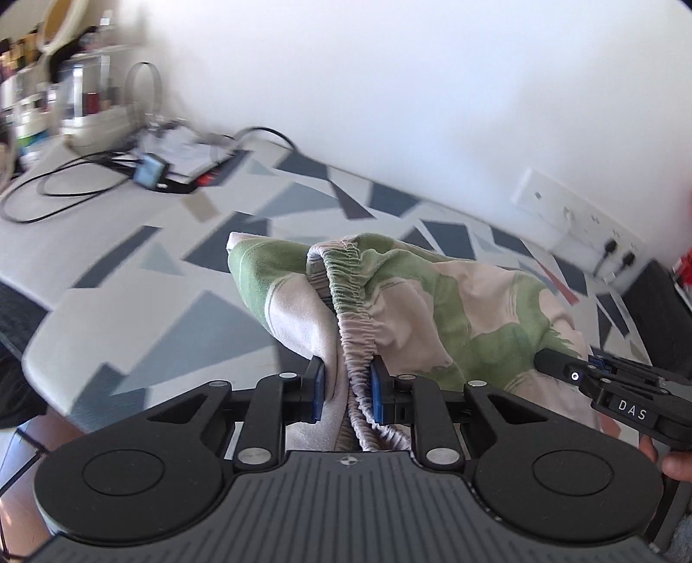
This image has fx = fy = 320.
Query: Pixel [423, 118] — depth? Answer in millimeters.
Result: 542 millimeters
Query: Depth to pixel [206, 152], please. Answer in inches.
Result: 22.5 inches
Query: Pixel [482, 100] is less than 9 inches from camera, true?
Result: no
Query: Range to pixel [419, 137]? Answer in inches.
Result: 22.4 inches
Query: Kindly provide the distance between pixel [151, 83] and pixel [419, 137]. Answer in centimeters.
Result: 63.0 centimeters
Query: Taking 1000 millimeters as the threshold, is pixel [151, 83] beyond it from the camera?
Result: no
